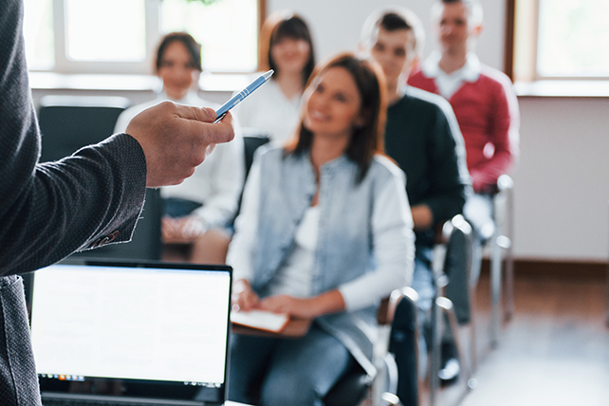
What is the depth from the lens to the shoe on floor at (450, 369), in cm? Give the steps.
Edge pixels: (457, 359), (441, 384)
Real size parallel to the image plane ≈ 12.7 cm
Size in the image = √((457 - 441)² + (384 - 359)²) = 30 px
Focal length ≈ 790 px
Depth = focal length × real size / size in the image = 790 × 12.7 / 30 = 334.4 cm
